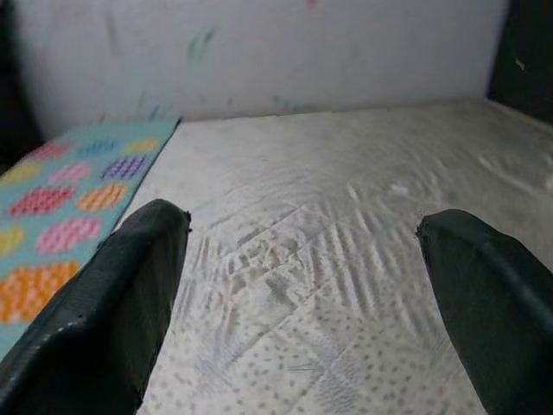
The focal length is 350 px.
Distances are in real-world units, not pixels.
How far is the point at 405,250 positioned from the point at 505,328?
605mm

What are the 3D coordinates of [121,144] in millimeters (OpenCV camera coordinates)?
(-520, -199, 1186)

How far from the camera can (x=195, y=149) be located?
1125 millimetres

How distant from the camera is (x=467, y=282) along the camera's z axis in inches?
3.17

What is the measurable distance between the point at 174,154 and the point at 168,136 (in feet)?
0.544

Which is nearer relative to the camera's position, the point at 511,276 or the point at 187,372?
the point at 511,276

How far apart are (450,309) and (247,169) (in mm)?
895

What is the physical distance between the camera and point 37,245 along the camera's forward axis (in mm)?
726

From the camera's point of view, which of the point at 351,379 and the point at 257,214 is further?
the point at 257,214

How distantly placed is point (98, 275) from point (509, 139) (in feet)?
4.052

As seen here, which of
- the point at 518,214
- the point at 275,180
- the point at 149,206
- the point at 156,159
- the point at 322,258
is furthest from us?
the point at 156,159

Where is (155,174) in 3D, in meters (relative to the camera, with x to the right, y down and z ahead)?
(-0.334, -0.083, 0.984)

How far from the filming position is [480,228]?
82mm

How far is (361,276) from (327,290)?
0.068m

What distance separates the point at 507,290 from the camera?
6.7cm

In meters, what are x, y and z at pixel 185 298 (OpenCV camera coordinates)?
(-0.147, 0.153, 0.571)

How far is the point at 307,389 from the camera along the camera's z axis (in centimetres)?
42.7

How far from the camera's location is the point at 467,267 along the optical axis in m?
0.080

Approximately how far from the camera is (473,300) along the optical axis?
0.258 feet

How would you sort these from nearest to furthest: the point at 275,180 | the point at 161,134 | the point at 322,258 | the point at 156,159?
the point at 322,258
the point at 275,180
the point at 156,159
the point at 161,134

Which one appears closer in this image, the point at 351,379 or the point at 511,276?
the point at 511,276

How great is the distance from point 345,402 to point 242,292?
0.229 meters

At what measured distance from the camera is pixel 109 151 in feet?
3.741
